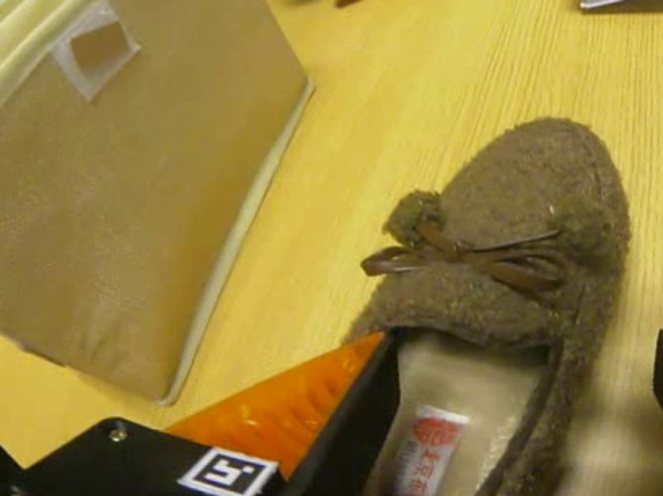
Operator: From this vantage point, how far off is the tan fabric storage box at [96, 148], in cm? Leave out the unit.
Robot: 22.0
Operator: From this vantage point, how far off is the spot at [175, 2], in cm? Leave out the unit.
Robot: 23.9
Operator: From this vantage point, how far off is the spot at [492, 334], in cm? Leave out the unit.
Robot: 14.4
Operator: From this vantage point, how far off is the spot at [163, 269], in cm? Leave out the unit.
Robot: 27.1
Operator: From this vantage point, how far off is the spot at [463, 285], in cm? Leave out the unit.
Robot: 15.4
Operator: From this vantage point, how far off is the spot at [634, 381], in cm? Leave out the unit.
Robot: 19.0
